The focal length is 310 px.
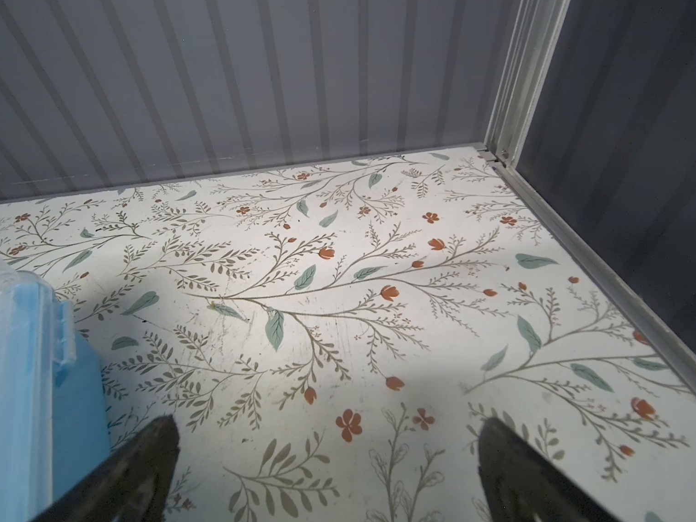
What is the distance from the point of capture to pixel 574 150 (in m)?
0.360

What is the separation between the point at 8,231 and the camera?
1.153 ft

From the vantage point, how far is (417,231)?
316 mm

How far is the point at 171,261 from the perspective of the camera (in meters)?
0.301

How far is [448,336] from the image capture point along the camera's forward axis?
0.763 ft

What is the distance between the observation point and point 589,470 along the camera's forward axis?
0.174m

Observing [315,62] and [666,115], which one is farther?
[315,62]

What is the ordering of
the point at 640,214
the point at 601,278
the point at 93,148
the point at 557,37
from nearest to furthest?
the point at 601,278 < the point at 640,214 < the point at 557,37 < the point at 93,148

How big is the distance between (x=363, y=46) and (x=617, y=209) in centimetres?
32.1

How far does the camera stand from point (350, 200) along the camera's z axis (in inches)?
14.07

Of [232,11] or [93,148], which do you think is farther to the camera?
[93,148]

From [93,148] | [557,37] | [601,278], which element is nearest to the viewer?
[601,278]

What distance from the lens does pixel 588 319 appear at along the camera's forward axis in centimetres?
23.8

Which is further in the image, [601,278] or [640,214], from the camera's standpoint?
[640,214]

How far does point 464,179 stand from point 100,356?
396 mm

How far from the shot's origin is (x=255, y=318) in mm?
250

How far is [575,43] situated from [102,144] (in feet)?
1.954

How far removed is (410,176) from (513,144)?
0.180m

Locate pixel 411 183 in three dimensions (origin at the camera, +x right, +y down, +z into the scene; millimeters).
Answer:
(74, -88, 376)

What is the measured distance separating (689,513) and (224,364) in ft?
0.876

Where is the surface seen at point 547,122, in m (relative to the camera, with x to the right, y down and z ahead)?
(0.244, -0.160, 0.396)

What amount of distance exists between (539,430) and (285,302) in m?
0.190

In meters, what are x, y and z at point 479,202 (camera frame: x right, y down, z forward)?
(0.140, -0.059, 0.342)
